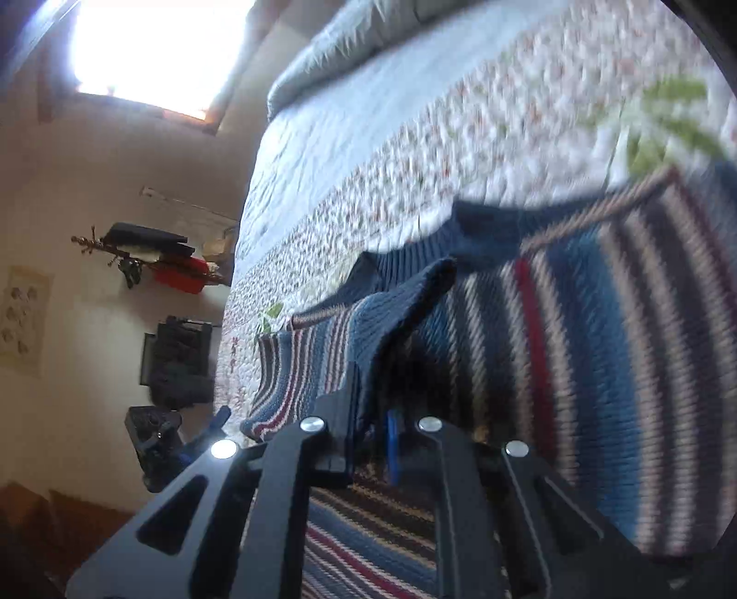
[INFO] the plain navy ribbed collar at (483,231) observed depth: 17.2 cm
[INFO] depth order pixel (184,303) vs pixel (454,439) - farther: Pixel (184,303)
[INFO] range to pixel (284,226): 60.8 cm
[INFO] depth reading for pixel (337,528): 20.9 cm
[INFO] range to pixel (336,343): 26.3 cm
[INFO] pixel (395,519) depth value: 16.8 cm
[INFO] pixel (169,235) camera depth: 163.2 cm
